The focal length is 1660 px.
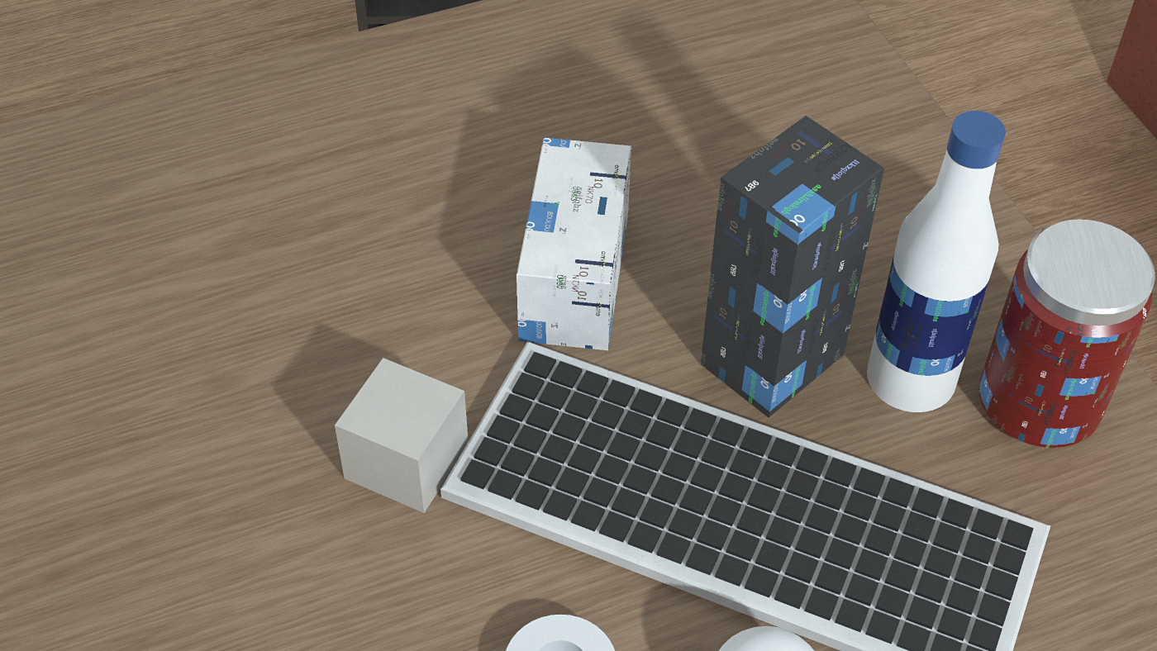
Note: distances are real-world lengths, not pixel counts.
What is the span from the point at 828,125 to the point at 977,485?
0.34 metres

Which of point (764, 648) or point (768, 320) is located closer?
point (764, 648)

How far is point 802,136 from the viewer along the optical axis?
3.289ft

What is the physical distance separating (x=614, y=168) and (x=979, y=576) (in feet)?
1.20

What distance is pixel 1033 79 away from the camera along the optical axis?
2566 millimetres

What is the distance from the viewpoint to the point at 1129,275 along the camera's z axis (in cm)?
99.0

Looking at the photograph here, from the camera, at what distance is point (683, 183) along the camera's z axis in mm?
1229

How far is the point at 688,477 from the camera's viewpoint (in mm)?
1047

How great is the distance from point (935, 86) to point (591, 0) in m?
1.31

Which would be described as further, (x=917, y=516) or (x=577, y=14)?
(x=577, y=14)

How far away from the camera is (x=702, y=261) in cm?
118.1

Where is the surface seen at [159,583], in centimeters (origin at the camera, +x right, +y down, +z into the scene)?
(-25.6, 15.8, 101.2)

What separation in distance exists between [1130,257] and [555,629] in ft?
1.35

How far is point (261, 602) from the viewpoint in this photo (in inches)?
39.56

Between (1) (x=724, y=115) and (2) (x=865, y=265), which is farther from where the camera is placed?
(1) (x=724, y=115)

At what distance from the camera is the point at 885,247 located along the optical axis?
3.908 feet

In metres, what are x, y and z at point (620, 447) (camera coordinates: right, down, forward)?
(0.027, 0.078, 1.059)

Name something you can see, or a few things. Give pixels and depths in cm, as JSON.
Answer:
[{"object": "keyboard", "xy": [745, 513], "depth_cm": 102.8}, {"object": "jar", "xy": [1066, 332], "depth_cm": 98.8}]
